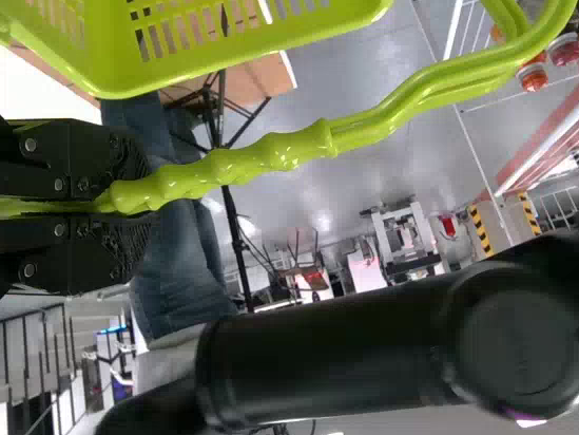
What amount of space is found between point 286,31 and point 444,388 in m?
0.276

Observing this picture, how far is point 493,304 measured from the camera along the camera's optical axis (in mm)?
204

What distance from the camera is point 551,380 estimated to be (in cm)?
19.6

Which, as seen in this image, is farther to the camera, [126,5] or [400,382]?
[126,5]

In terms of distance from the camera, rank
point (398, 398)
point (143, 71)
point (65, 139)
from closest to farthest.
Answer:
point (65, 139) → point (398, 398) → point (143, 71)

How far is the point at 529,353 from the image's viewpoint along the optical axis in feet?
0.652

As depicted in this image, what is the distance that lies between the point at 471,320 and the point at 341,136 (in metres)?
0.113

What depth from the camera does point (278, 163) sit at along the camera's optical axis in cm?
17.1

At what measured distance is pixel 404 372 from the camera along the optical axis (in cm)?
22.3

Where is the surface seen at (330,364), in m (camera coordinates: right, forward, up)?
(0.023, 0.235, -0.083)

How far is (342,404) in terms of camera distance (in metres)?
0.239

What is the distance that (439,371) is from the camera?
21.2 centimetres

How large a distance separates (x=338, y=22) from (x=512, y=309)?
0.242 metres

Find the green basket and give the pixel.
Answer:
[96,41]

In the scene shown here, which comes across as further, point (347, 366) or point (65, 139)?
point (347, 366)

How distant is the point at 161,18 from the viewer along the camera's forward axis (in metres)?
0.341

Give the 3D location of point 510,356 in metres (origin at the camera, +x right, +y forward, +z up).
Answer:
(0.107, 0.199, -0.067)

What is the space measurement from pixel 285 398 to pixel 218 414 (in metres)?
0.046
